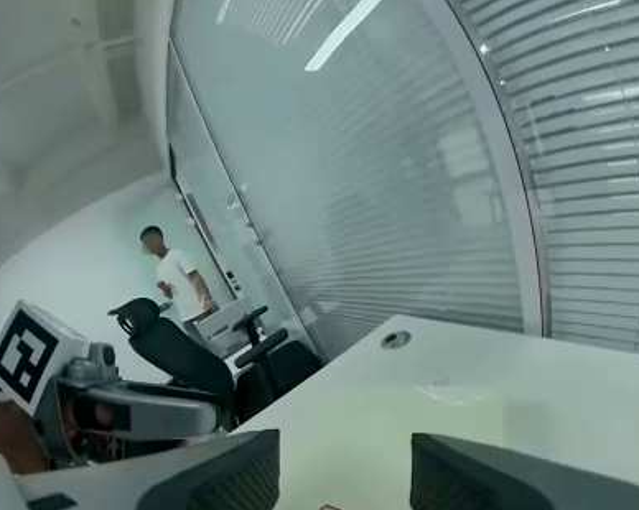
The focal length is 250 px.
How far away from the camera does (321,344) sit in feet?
3.767

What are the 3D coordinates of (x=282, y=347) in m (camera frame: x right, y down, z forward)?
(-0.228, 0.545, 1.401)

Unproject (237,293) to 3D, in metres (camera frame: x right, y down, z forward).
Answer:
(-0.968, 0.437, 2.870)

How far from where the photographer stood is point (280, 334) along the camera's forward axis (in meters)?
0.912

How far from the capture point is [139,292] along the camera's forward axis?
7.883 ft

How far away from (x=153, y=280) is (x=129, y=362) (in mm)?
941

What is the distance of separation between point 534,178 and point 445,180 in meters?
0.139

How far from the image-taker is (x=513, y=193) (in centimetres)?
28.5

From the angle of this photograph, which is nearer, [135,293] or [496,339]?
[496,339]

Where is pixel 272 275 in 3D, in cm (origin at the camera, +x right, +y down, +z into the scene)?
(-23.6, 10.0, 124.5)

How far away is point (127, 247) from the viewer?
7.927 feet

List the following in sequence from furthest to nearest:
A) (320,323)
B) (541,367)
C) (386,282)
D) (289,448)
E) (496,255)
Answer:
(320,323) > (386,282) > (496,255) > (289,448) > (541,367)

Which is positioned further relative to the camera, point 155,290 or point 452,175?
point 155,290

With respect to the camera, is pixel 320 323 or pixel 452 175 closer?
pixel 452 175

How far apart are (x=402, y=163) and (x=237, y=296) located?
2.758m

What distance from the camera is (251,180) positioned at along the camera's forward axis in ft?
3.232

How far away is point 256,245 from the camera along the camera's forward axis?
1235 mm

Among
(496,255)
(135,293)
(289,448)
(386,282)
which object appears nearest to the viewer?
(289,448)

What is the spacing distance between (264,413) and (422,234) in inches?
18.31

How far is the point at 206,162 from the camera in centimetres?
133.6

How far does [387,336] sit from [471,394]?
9.80 inches

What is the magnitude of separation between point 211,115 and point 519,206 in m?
1.194

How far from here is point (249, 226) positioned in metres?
1.191
